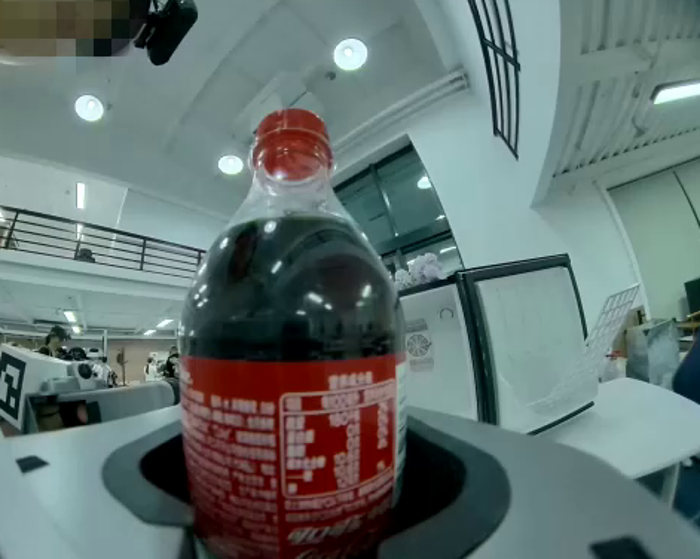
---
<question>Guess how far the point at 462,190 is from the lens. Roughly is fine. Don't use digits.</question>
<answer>Ten feet</answer>
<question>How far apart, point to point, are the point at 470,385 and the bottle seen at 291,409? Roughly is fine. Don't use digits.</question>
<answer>Two feet</answer>
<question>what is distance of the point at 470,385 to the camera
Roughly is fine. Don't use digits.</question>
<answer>Two feet</answer>
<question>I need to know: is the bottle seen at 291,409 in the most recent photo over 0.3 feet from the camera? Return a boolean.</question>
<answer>False</answer>
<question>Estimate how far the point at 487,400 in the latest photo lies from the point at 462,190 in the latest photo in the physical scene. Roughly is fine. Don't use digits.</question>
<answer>Eleven feet</answer>
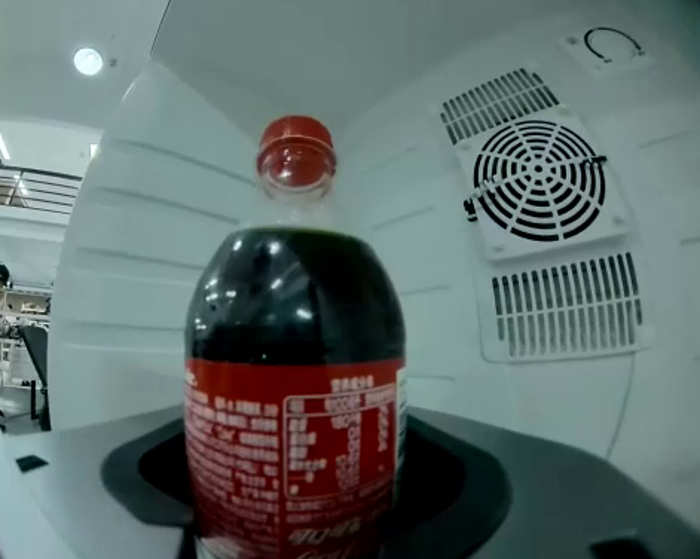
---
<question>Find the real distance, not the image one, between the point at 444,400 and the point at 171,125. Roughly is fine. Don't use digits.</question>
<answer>One foot</answer>
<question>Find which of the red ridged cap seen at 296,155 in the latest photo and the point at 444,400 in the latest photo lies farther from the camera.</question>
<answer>The point at 444,400 in the latest photo</answer>
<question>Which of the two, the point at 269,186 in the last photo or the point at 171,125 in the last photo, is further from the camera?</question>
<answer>The point at 171,125 in the last photo</answer>
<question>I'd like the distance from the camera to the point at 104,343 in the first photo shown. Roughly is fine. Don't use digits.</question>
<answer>Seven feet</answer>
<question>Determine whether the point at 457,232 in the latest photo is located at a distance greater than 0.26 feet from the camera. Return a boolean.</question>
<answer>True</answer>
